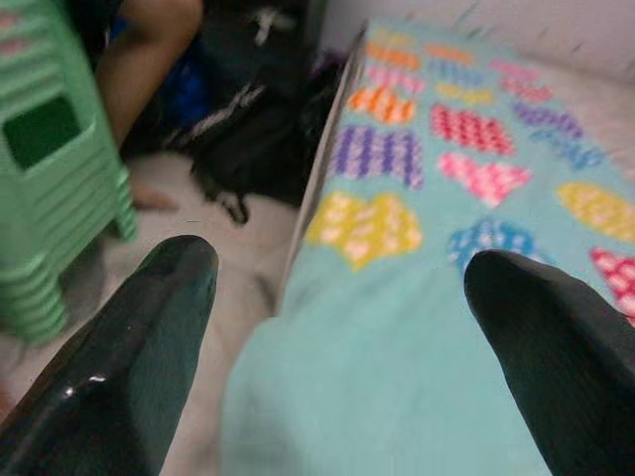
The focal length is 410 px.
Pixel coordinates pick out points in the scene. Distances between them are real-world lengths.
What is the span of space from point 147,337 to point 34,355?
0.805 m

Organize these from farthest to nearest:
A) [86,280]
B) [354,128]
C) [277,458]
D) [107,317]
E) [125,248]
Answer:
1. [125,248]
2. [86,280]
3. [354,128]
4. [277,458]
5. [107,317]

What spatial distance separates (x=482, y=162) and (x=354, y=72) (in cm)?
37.2

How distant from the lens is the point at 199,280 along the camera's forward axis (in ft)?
0.281

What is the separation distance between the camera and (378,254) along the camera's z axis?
0.364m

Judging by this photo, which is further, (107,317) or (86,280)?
(86,280)

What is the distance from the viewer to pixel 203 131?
112.3cm

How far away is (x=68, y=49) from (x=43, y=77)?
0.069m

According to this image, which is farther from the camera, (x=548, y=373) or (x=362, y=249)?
(x=362, y=249)

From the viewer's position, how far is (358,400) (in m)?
0.255

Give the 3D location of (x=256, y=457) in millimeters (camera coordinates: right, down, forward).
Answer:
(-39, 131, 237)

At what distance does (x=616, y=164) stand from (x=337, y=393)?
0.725 m

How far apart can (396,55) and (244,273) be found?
2.012 feet

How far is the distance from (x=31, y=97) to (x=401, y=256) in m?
0.590

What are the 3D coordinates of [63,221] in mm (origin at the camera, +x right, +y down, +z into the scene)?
(-435, -24, 675)

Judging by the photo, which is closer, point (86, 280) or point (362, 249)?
point (362, 249)

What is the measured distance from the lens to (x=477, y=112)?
2.478 feet

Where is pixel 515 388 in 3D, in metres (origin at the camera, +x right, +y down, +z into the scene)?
(0.040, 0.031, 0.083)

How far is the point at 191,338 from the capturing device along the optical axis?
8.3 centimetres

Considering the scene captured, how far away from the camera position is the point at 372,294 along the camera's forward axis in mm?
326

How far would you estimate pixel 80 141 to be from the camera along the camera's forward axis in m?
0.679

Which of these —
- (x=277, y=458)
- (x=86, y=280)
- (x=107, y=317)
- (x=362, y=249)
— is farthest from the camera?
(x=86, y=280)

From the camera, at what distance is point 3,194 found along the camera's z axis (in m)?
0.546
